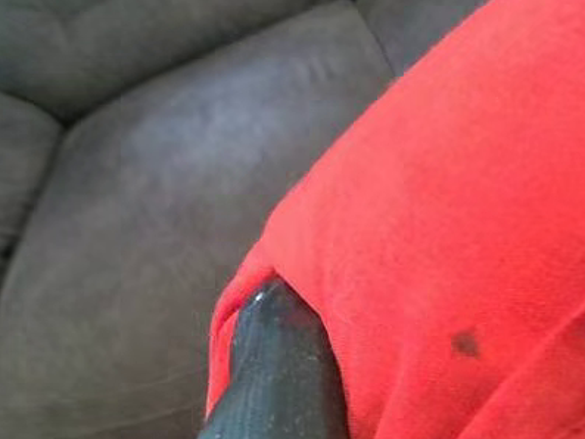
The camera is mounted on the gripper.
Euclidean the surface at (237, 159)–the surface at (145, 223): 11.4 centimeters
3D dist the surface at (170, 391) to the surface at (531, 199): 54.6 centimeters
the surface at (130, 220) distance from the surface at (520, 374): 60.4 centimeters
camera distance the surface at (145, 223) minus the surface at (531, 199): 55.5 centimeters
deeper of the surface at (520, 374) and the surface at (130, 220): the surface at (130, 220)
the surface at (248, 355) range from camera: 7.2 centimeters
